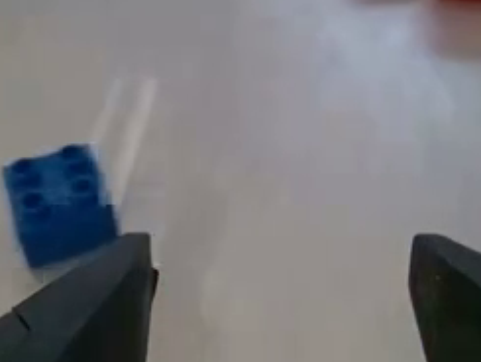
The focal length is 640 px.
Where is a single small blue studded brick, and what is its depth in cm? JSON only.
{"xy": [55, 203], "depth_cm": 20.5}
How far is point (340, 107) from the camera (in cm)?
26.6
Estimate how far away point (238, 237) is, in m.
0.219
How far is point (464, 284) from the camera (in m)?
0.084
